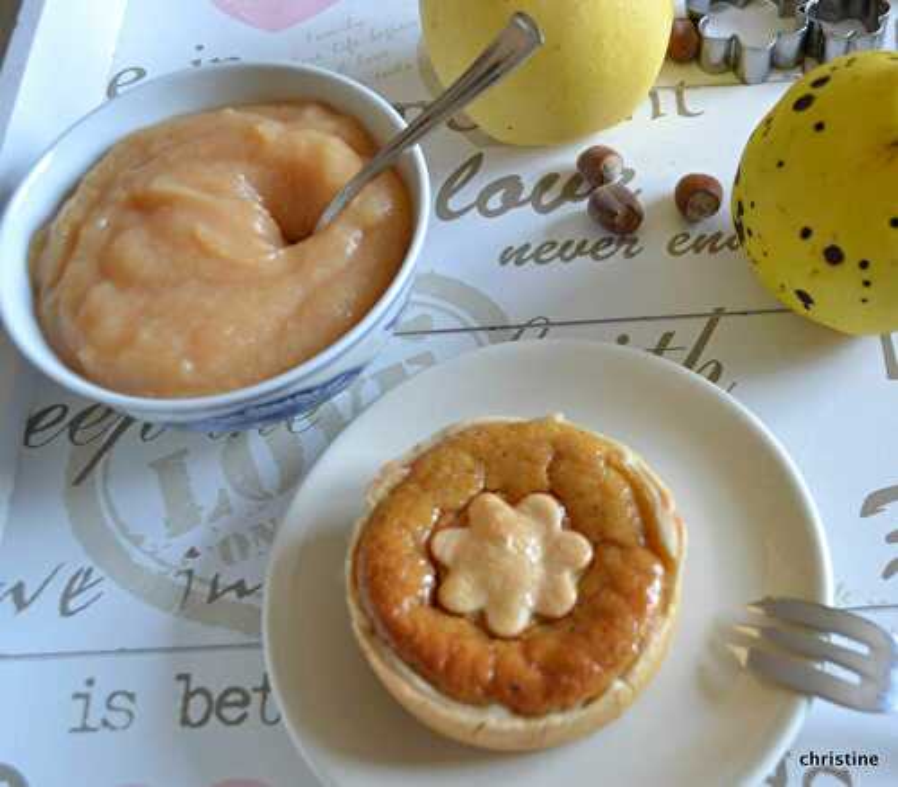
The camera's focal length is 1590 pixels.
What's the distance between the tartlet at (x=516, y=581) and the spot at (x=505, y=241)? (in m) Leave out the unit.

0.162

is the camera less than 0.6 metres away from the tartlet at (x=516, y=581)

yes

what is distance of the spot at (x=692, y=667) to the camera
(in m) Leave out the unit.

0.451

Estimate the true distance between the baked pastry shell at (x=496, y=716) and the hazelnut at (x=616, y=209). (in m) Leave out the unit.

0.201

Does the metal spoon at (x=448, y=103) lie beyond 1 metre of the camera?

no

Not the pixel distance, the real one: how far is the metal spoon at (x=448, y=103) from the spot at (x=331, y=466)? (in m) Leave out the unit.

0.121

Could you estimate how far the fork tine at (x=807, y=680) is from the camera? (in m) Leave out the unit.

0.434

